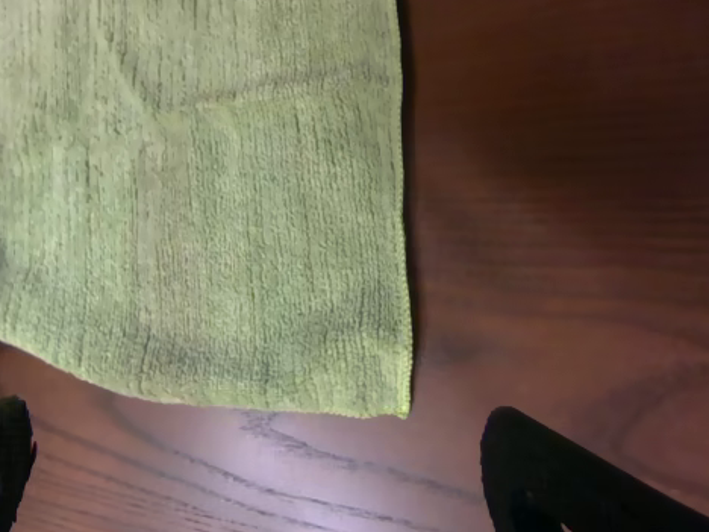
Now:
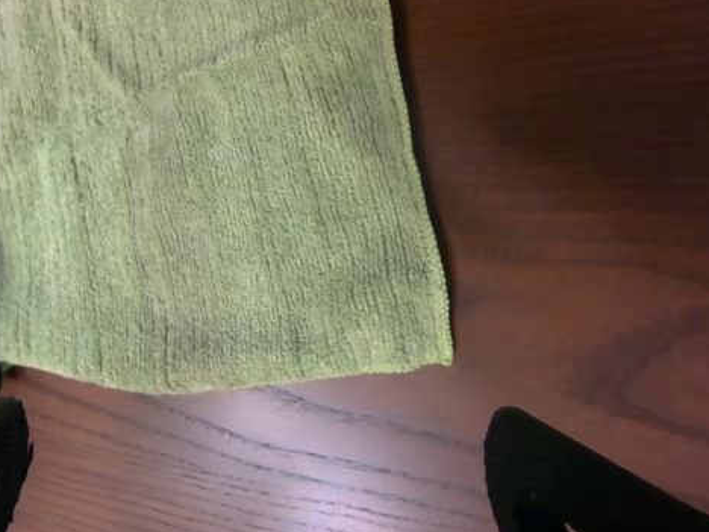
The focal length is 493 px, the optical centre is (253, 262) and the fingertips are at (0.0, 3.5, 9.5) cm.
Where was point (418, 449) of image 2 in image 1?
[420, 497]
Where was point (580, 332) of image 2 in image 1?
[576, 385]
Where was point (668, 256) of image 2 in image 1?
[657, 313]
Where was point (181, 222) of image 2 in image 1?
[178, 241]
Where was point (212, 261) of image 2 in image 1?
[202, 284]
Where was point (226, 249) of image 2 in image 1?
[217, 275]
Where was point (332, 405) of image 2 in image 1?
[335, 451]
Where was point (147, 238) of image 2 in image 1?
[147, 250]
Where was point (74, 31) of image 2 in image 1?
[106, 41]
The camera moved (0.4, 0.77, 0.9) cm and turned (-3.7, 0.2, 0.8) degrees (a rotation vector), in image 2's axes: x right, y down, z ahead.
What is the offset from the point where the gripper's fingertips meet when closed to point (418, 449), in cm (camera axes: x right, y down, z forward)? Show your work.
Same point in image 1: (420, 497)
Lens distortion: small
With the camera's turn undone = (420, 497) rotated by (3.7, -0.2, -0.8) degrees = (416, 457)
Disparity in y = 457 − 449 = 8 px, too small to triangulate
Depth by eye ≈ 20.4 cm
Right of the camera = (x − centre x) × depth / focal length = (418 − 253) × 20.4 / 493 = 6.8 cm
Down from the camera = (y − centre y) × depth / focal length = (449 − 262) × 20.4 / 493 = 7.7 cm
From the fingertips = (right, down, depth) − fingertips = (6.8, 7.7, 20.4) − (0.0, 3.5, 9.5) = (6.8, 4.2, 10.9) cm
Between the fingers? no
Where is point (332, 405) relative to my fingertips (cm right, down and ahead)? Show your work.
Same point in image 1: (335, 451)
Lens distortion: small, but the parallax is too slight for a reliable depth
Depth by eye ≈ 21.8 cm
Right of the camera = (x − centre x) × depth / focal length = (332 − 253) × 21.8 / 493 = 3.5 cm
Down from the camera = (y − centre y) × depth / focal length = (405 − 262) × 21.8 / 493 = 6.3 cm
From the fingertips = (right, down, depth) − fingertips = (3.5, 6.3, 21.8) − (0.0, 3.5, 9.5) = (3.5, 2.8, 12.3) cm
Between the fingers? no
